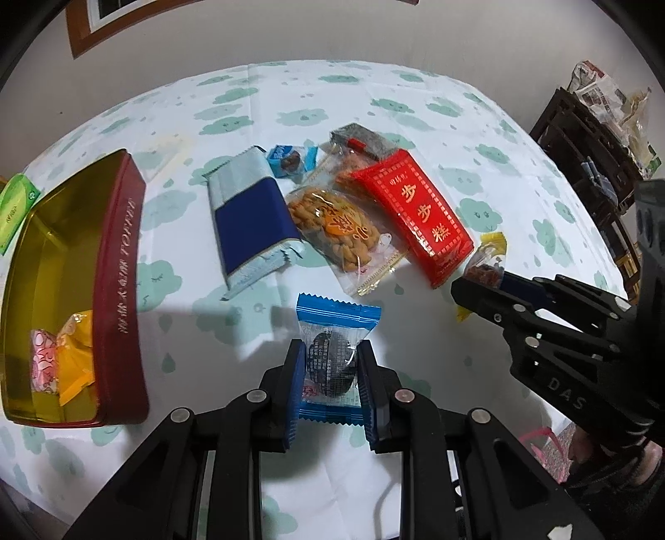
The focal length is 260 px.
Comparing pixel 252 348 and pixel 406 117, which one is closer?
pixel 252 348

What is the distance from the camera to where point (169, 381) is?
0.438 ft

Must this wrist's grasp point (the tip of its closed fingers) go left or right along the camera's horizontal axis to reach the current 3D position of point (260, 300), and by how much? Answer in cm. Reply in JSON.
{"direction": "left", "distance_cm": 4.7}

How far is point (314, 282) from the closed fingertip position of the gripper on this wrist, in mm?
57

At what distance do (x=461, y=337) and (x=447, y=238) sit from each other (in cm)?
7.5

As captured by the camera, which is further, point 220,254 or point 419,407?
point 220,254

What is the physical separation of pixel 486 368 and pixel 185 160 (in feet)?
1.108

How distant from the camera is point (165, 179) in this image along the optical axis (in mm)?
204

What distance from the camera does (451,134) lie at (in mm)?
291

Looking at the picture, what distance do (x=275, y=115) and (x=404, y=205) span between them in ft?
0.691

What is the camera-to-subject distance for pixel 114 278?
125 millimetres

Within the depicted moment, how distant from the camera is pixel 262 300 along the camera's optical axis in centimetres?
16.5

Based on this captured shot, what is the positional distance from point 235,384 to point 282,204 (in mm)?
120

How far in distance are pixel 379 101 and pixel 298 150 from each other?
0.209 m

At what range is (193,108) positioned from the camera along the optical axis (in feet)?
0.879

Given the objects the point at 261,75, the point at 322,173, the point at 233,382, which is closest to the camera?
the point at 233,382

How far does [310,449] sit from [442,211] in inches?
7.58

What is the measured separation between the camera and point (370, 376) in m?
0.087

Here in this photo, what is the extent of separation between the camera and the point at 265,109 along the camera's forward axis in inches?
10.54

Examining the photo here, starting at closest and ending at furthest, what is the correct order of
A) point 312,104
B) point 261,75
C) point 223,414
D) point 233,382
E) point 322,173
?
point 223,414, point 233,382, point 322,173, point 312,104, point 261,75

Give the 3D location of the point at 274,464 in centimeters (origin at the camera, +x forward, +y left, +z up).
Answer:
(12.1, 3.4, -10.8)

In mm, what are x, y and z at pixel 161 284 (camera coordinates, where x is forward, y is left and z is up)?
(160, 126, -2)

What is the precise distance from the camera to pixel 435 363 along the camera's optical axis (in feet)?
0.517

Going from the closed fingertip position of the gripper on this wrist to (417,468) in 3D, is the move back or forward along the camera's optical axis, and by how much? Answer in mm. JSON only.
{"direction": "back", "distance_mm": 84}

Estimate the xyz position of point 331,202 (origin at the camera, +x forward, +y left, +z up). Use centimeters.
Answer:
(18.0, 0.0, 5.8)

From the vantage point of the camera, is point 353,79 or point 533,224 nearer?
point 533,224

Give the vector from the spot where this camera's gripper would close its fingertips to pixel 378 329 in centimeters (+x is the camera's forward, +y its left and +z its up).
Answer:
(3.4, -3.1, 0.4)
